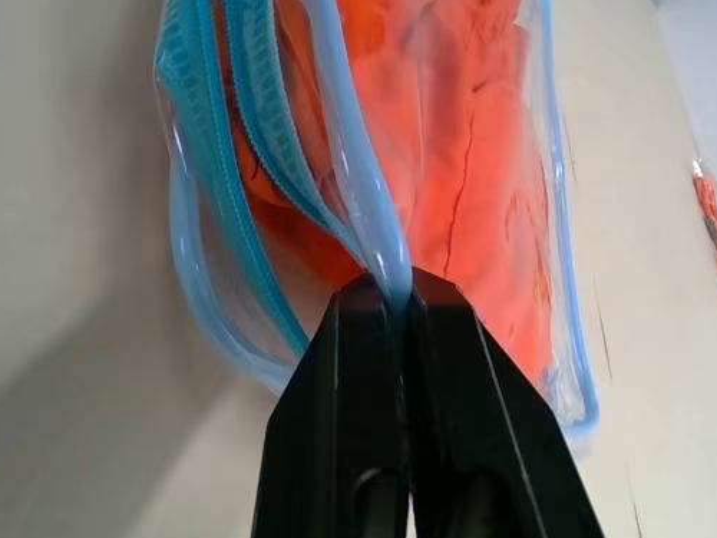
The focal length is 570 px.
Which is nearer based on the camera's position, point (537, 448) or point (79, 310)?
point (537, 448)

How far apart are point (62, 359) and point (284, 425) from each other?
0.181ft

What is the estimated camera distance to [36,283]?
0.327 ft

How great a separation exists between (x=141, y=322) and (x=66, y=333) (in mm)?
14

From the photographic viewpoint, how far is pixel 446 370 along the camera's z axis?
68 millimetres

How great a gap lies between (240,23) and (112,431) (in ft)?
0.253

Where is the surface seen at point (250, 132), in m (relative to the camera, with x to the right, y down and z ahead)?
(-0.019, -0.024, 0.100)

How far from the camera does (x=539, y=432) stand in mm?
63

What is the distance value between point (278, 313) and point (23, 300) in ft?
0.144

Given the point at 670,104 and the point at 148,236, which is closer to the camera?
the point at 148,236

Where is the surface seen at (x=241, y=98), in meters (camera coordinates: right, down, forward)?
(-0.021, -0.031, 0.101)

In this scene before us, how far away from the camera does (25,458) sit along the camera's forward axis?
0.299 ft

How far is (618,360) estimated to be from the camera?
0.928ft

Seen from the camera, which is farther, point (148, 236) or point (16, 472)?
point (148, 236)

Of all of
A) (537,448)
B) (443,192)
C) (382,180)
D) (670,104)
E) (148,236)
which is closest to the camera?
(537,448)

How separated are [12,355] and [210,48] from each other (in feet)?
0.207

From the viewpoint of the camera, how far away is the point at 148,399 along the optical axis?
10.8 cm

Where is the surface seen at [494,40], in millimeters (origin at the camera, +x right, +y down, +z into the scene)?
(48, -80, 195)

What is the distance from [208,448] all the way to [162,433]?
1.0 centimetres

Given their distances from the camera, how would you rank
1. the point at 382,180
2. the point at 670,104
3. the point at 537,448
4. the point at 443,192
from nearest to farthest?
the point at 537,448
the point at 382,180
the point at 443,192
the point at 670,104

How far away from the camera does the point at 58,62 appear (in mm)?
113

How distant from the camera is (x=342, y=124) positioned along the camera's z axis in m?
0.089

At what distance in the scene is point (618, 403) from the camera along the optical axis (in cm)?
26.7
